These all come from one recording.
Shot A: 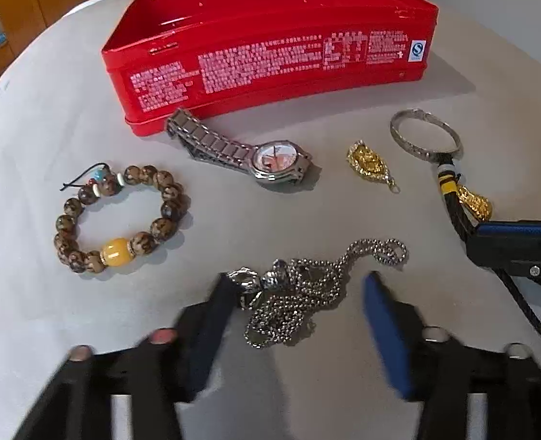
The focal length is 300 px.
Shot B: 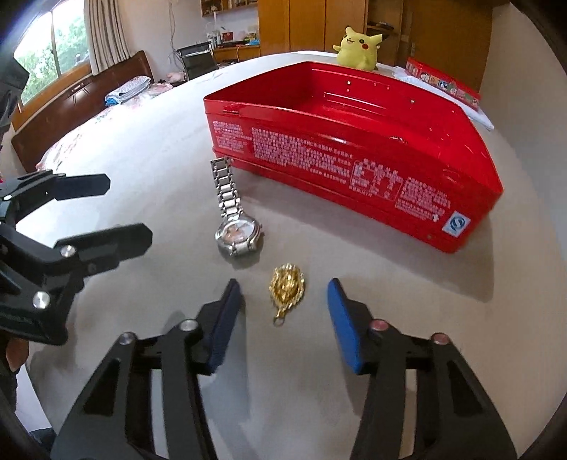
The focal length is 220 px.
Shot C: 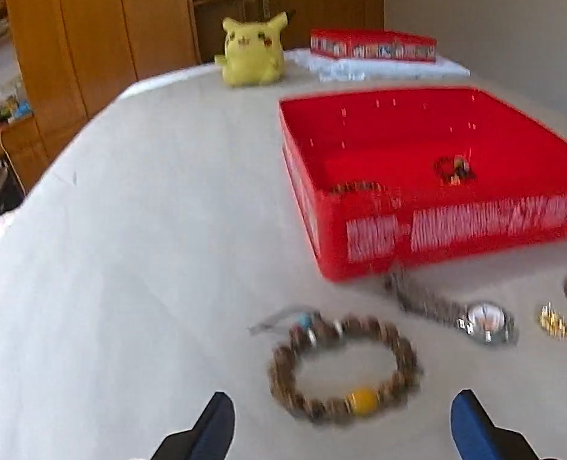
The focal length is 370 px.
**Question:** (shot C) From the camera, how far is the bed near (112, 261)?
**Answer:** 31.2 centimeters

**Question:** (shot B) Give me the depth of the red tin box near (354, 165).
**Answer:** 13.4 centimeters

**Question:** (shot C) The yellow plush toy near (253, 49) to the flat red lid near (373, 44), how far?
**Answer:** 26.7 centimeters

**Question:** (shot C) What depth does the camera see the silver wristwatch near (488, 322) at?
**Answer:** 19.6 centimeters

